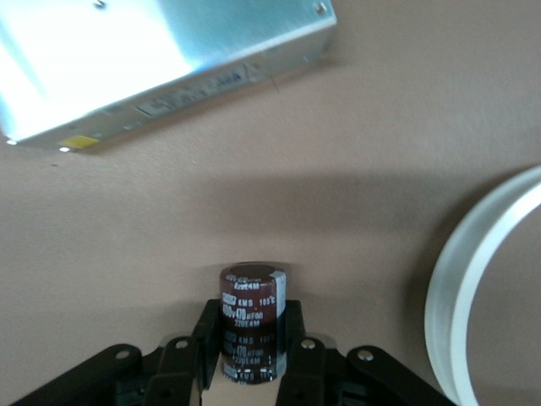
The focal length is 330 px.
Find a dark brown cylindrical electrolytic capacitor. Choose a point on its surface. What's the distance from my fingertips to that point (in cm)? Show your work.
Where the fingertips would meet: at (252, 330), depth ≈ 16.4 cm
Dark brown cylindrical electrolytic capacitor: at (252, 287), depth ≈ 13.7 cm
Forward = object depth − fingertip depth = 13.7 − 16.4 = -2.7 cm
Right of the fingertips ≈ 0.2 cm
Down from the fingertips ≈ -2.9 cm
Distance = √(forward² + right² + down²) = √((-2.7)² + 0.2² + (-2.9)²) = 4.0 cm
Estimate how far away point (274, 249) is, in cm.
16.6
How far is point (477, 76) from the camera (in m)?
0.162
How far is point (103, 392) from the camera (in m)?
0.098
